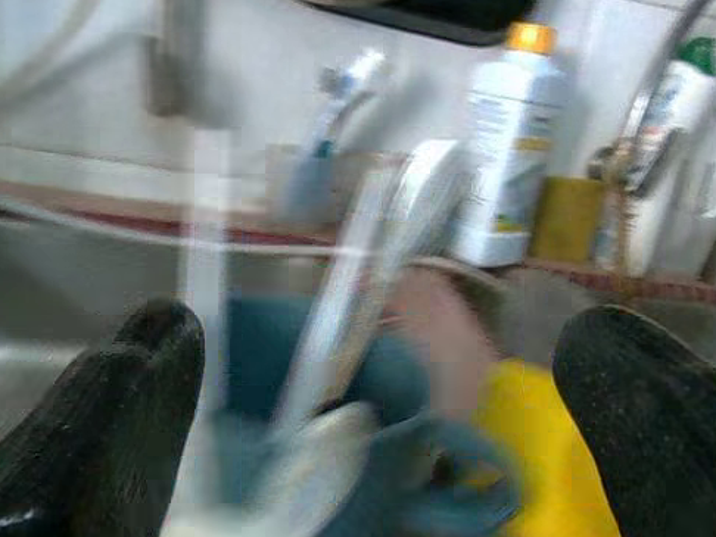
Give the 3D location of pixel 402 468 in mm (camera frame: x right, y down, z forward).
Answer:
(12, 53, 155)

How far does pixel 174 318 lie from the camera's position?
9.3 cm

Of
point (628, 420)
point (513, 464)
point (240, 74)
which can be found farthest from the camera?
point (240, 74)

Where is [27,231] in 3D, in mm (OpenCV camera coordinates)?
(-302, -34, 527)

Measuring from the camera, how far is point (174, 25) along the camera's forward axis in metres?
0.545

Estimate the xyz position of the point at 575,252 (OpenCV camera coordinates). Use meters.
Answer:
(0.247, -0.018, 0.678)

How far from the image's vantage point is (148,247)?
0.541 m

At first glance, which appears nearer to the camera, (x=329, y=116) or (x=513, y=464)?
(x=513, y=464)

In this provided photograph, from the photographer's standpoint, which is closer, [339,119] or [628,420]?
[628,420]

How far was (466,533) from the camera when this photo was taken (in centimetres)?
17.1

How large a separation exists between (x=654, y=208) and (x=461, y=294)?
0.271m

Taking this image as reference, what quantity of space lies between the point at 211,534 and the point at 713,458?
0.115 meters

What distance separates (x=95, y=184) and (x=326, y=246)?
9.98 inches

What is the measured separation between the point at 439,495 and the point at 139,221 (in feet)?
1.512

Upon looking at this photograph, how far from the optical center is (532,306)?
0.580m

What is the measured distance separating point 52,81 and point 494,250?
0.463 metres

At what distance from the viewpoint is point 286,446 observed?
13.3 cm

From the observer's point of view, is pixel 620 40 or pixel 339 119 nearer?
pixel 339 119

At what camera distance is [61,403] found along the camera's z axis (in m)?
0.067

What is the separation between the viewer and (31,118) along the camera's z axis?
57.6cm

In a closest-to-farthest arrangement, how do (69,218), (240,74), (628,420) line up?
(628,420), (69,218), (240,74)

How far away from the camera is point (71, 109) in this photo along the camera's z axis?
57.9cm

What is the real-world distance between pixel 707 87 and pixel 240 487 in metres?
0.641
